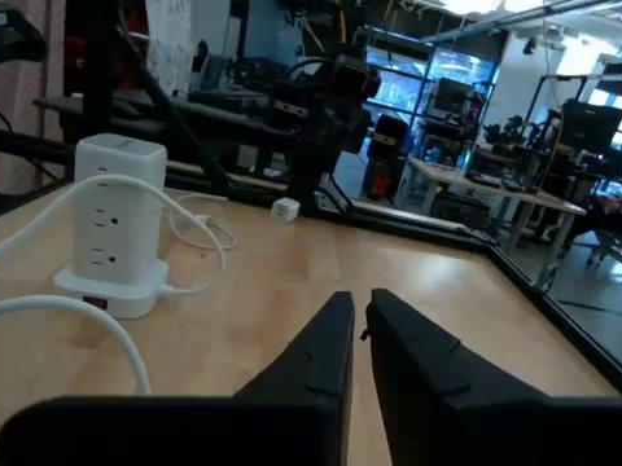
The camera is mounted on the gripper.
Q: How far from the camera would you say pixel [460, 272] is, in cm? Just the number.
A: 67.1
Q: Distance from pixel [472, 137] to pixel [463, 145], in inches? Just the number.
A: 5.0
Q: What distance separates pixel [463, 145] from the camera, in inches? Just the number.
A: 174.5
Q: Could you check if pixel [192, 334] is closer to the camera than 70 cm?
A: Yes
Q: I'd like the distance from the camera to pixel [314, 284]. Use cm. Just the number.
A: 52.2
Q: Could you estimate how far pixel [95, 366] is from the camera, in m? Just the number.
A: 0.315
